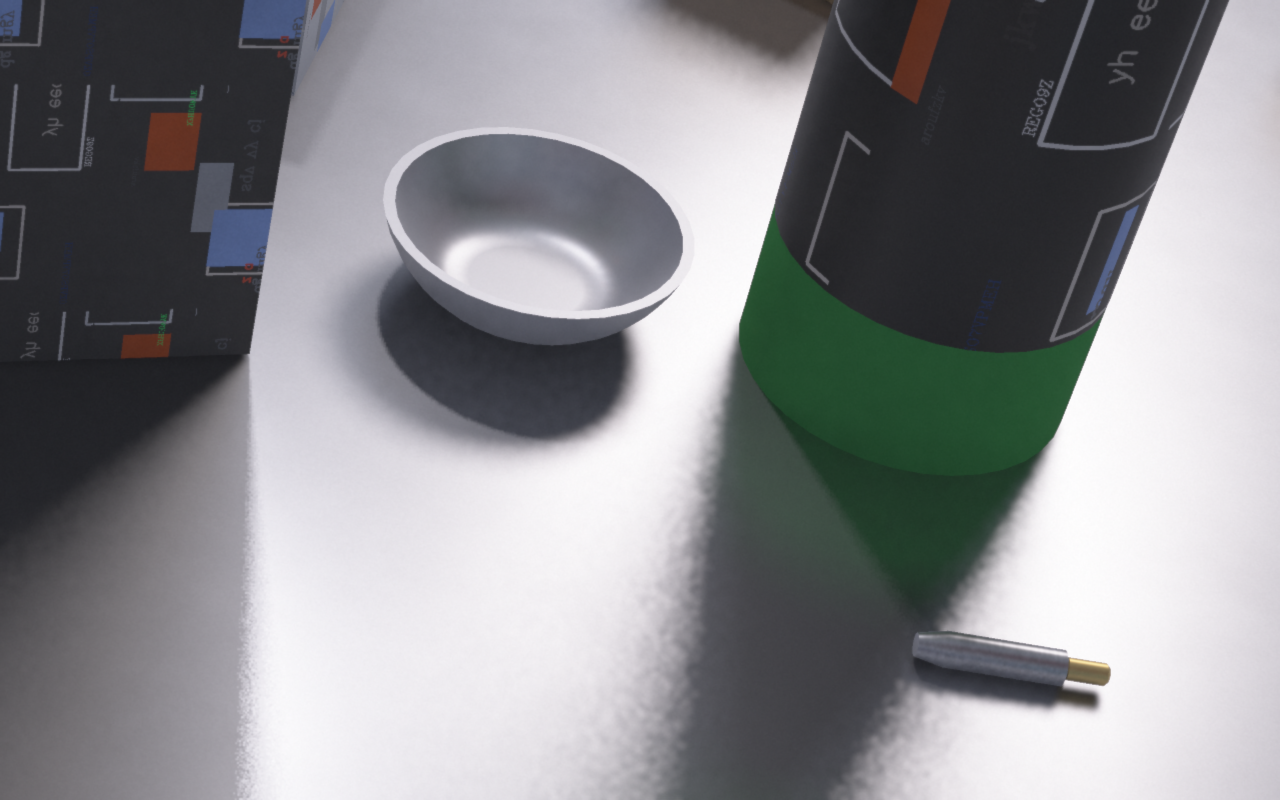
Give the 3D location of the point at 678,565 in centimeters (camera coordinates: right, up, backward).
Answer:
(0.9, -3.9, -66.1)

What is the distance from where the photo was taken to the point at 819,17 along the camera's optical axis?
2.851 ft

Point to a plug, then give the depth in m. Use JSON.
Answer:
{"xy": [1007, 659], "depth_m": 0.649}

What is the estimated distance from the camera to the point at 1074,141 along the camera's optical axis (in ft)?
2.116

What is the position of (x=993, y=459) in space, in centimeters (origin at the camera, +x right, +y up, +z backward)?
(8.9, -1.5, -71.0)

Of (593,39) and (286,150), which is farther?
(593,39)

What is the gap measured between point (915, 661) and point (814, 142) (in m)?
0.128

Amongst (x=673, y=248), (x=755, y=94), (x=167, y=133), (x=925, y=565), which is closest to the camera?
(x=167, y=133)

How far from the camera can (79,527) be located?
628 millimetres

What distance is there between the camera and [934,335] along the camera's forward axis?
2.229 ft

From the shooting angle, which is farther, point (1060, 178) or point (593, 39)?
point (593, 39)

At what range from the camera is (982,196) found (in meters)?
0.654

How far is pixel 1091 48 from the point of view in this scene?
24.75 inches

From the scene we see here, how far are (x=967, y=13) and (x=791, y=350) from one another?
111 mm

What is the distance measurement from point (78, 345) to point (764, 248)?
0.568 ft

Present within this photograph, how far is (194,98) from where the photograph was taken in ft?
2.072

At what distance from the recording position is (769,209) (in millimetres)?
782

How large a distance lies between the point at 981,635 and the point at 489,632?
0.389 ft
